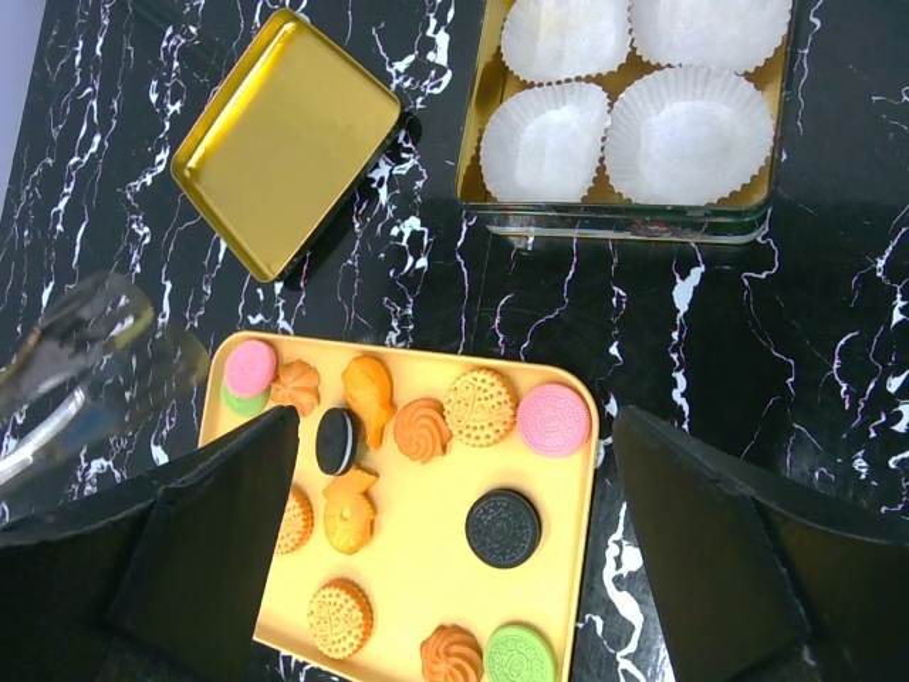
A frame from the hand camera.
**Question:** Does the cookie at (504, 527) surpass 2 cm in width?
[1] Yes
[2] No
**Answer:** [1] Yes

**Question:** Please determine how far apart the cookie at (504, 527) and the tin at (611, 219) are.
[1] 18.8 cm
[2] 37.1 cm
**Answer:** [1] 18.8 cm

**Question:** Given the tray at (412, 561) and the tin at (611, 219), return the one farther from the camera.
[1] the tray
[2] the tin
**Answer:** [1] the tray

